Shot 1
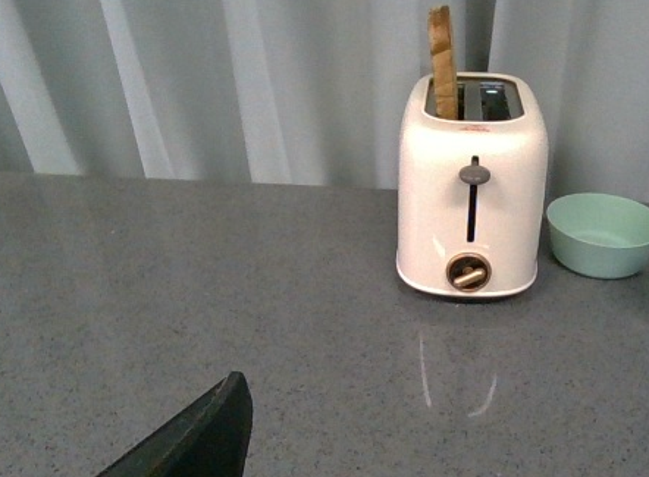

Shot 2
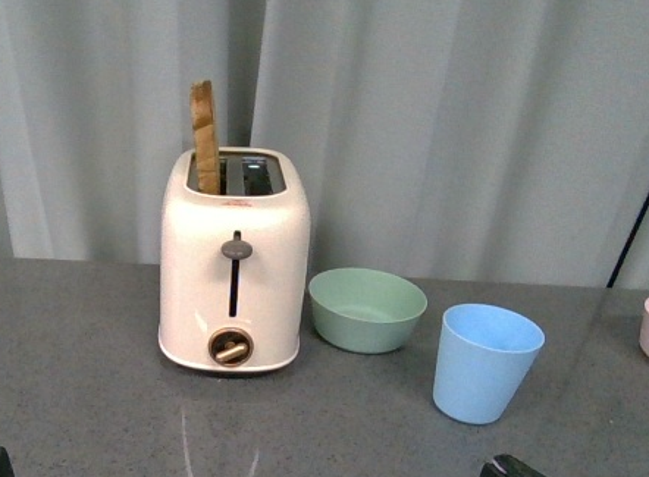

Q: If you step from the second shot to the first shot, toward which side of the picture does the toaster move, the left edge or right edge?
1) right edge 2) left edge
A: 1)
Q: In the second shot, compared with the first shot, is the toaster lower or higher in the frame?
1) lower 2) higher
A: 1)
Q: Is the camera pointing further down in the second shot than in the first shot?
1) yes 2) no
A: 2)
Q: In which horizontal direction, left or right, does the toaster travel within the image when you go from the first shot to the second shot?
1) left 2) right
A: 1)
